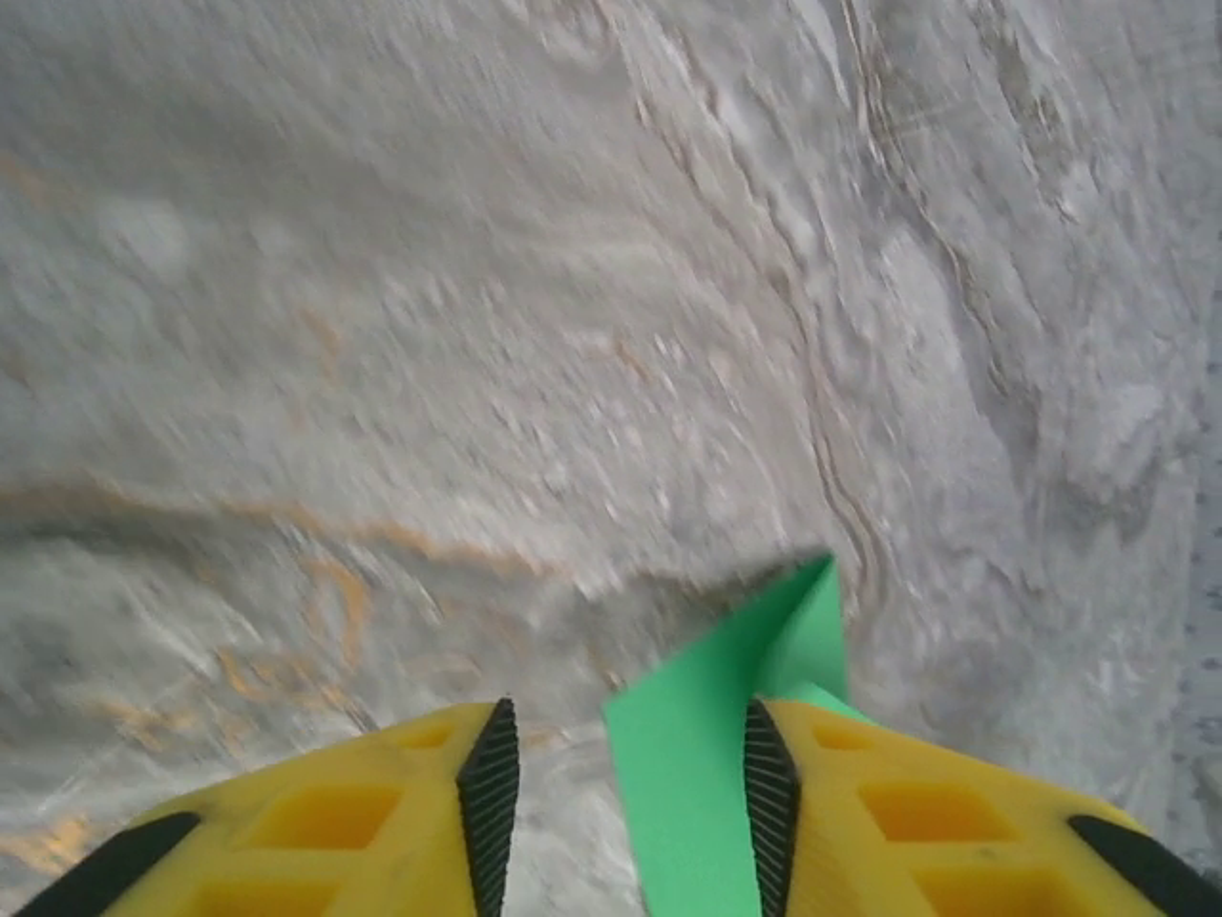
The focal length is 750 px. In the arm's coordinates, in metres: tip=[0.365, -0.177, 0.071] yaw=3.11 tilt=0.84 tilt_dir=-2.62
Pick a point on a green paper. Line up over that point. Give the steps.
Green paper: at (676, 725)
Where the gripper would land: (406, 641)
Gap right in the picture ≈ 0.073 m
Gap up in the picture ≈ -0.036 m
Picture right, in the arm's axes = (cos(yaw), sin(yaw)) = (cos(3.11), sin(3.11)) = (-1.000, 0.032)
Picture up, in the arm's axes = (-sin(yaw), cos(yaw)) = (-0.032, -1.000)
Move = gap right × picture right + gap up × picture up = 0.073 × (-1.000, 0.032) + (-0.036) × (-0.032, -1.000) = (-0.072, 0.038) m
Goal = tip + move = (0.365, -0.177) + (-0.072, 0.038) = (0.293, -0.139) m
Distance to move = √((-0.072)² + 0.038²) = 0.081 m
Lined up to begin with (within 0.02 m)? 0.081 ≥ 0.02, so no
